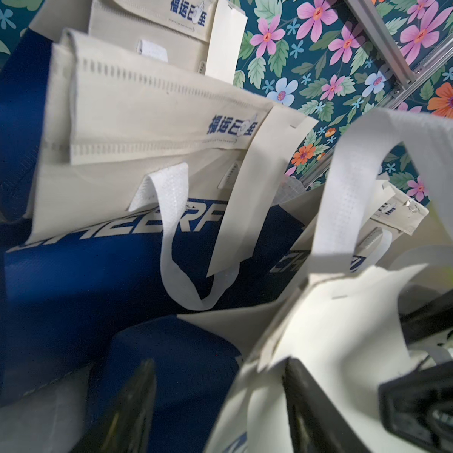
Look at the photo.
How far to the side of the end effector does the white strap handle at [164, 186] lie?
For the white strap handle at [164, 186]: 1.2 inches left.
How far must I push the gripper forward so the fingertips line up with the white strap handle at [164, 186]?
I'd say 2.5 inches.
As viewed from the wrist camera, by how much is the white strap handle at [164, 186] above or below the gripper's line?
It's 1.8 inches up.
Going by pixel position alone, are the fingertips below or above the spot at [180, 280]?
In the image, the fingertips are below the spot at [180, 280].
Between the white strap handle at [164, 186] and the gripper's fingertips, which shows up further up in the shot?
The white strap handle at [164, 186] is further up in the shot.
